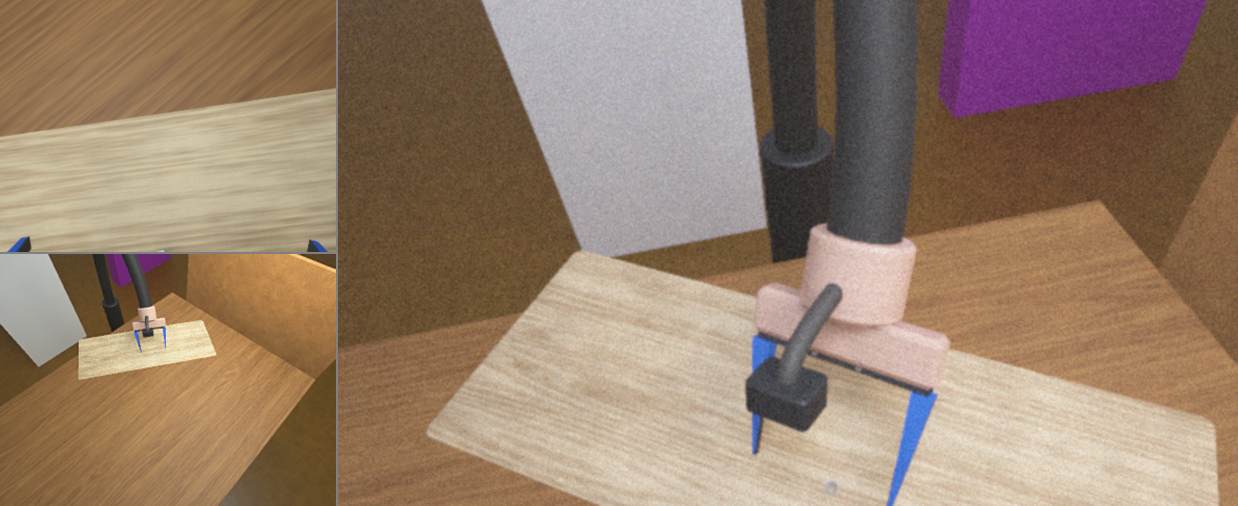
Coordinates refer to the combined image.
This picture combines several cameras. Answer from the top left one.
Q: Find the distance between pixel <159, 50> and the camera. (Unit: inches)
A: Around 6.5 inches.
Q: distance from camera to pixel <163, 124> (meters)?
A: Around 0.151 meters.
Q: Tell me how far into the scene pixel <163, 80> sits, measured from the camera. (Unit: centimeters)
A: Around 15.8 centimeters.
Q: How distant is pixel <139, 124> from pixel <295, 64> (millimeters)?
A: Around 94 millimeters.
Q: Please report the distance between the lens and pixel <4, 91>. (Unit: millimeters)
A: Around 166 millimeters.
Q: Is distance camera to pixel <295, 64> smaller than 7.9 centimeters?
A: No.
